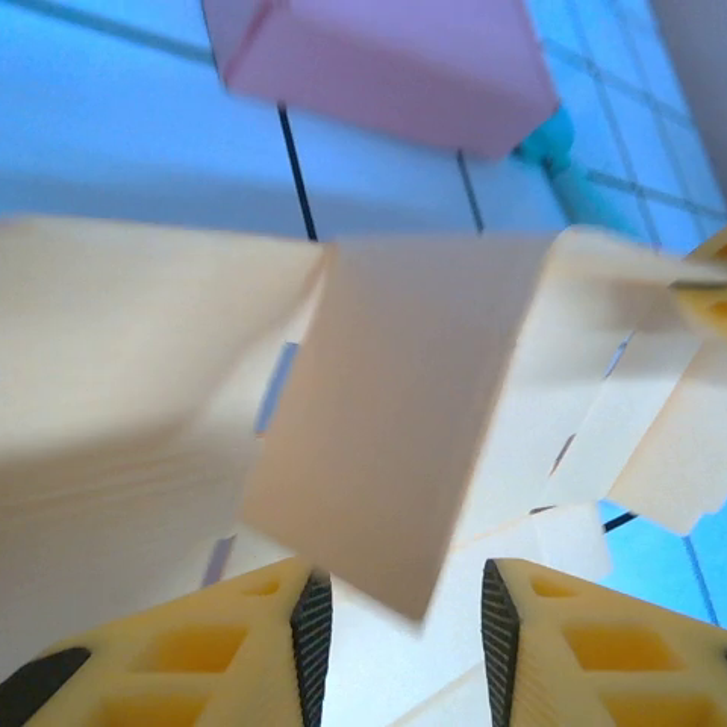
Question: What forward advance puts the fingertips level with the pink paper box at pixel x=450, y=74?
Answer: I'd say 18.7 centimetres.

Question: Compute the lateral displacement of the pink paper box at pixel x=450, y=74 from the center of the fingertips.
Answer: Around 1.8 centimetres to the right.

